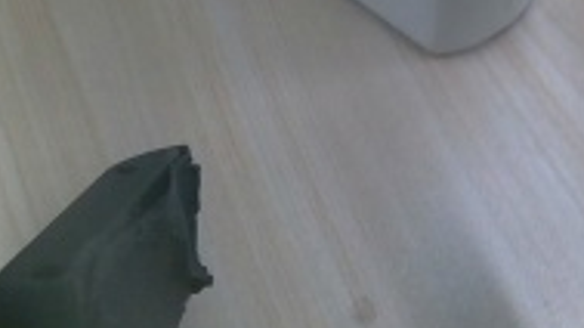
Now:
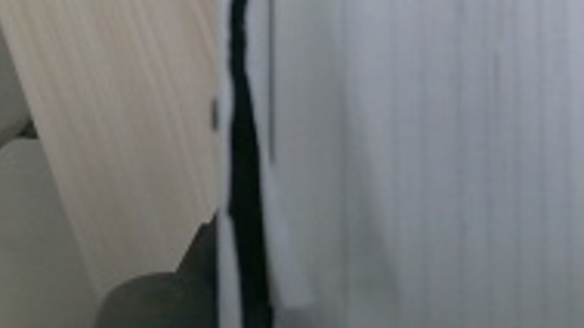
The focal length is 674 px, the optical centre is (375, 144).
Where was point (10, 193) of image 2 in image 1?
out of view
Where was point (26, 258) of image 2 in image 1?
out of view
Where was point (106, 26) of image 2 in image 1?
out of view
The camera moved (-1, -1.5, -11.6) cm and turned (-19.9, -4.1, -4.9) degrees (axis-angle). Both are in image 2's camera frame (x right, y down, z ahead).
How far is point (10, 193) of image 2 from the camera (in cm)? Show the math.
Match in image 1: out of view, so can't triangulate
Estimated depth: about 38.2 cm
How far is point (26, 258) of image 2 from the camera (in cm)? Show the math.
Match in image 1: out of view, so can't triangulate
Estimated depth: about 35.9 cm
